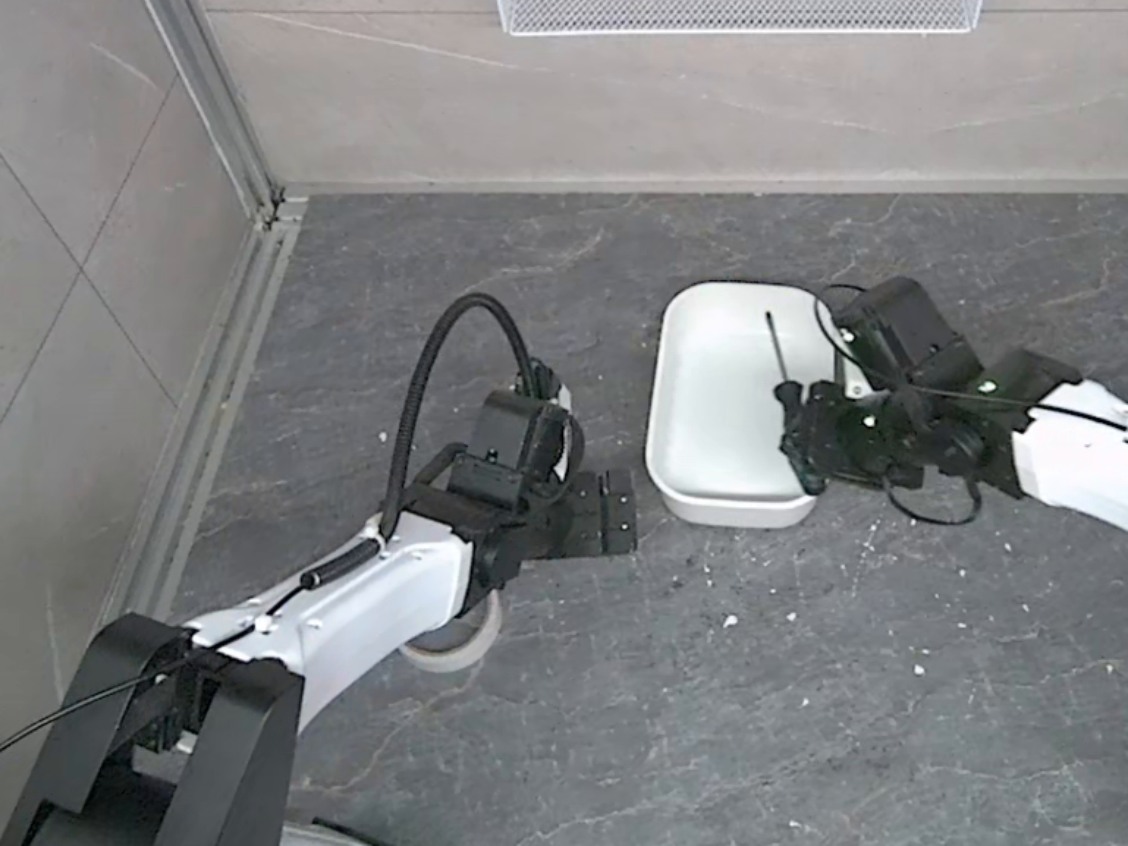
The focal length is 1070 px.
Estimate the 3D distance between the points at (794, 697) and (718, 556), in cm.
13.6
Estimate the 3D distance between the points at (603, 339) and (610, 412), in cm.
9.0
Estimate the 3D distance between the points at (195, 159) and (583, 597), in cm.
64.9
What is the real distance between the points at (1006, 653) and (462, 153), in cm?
78.0
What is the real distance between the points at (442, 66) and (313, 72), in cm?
14.1
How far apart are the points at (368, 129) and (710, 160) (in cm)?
38.3
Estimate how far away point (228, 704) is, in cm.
44.1
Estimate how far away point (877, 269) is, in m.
1.162
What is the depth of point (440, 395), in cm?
105.7
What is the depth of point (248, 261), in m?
1.230
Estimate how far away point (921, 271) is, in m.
1.157
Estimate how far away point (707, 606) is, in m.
0.914
